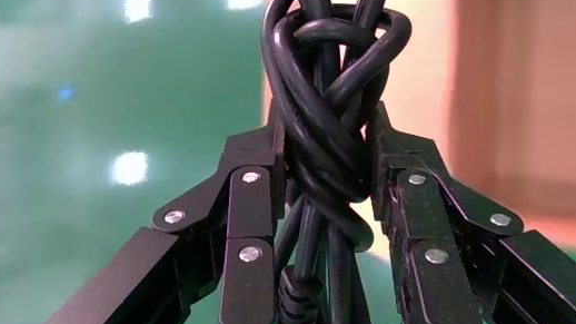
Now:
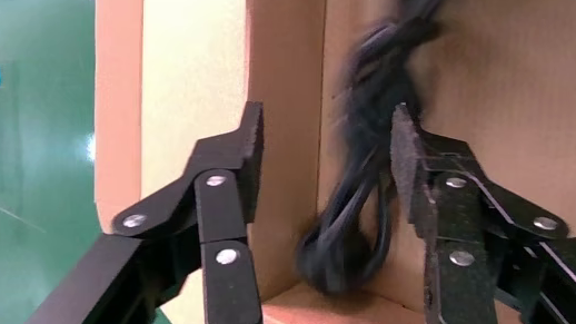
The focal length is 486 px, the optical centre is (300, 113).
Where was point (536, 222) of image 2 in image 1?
on the gripper
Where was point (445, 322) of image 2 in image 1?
on the gripper
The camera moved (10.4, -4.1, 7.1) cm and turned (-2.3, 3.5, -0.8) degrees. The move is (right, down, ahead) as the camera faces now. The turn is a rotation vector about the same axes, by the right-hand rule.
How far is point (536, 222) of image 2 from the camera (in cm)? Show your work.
Match in image 1: it moves with the camera, so can't triangulate
Depth by eye ≈ 10.9 cm
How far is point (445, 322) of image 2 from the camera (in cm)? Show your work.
Match in image 1: it moves with the camera, so can't triangulate
Depth by eye ≈ 8.0 cm
